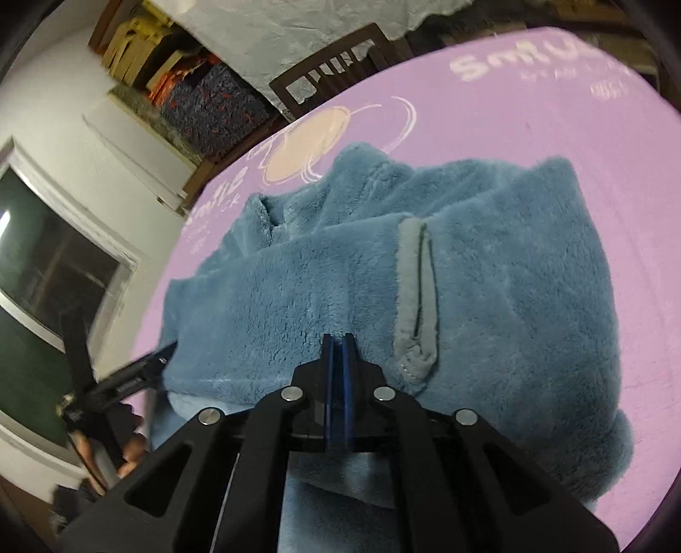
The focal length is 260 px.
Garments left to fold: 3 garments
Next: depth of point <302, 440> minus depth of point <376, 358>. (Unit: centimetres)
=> -3.5
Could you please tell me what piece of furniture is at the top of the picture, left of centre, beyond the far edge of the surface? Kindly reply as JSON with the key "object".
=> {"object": "chair"}
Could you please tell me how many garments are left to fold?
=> There are 3 garments left to fold.
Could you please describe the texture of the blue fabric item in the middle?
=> Soft, fuzzy and plush
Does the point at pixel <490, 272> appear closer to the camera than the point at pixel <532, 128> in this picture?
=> yep
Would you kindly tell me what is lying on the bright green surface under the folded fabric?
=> The surface under the folded blue fabric is actually pinkish purple, not bright green.
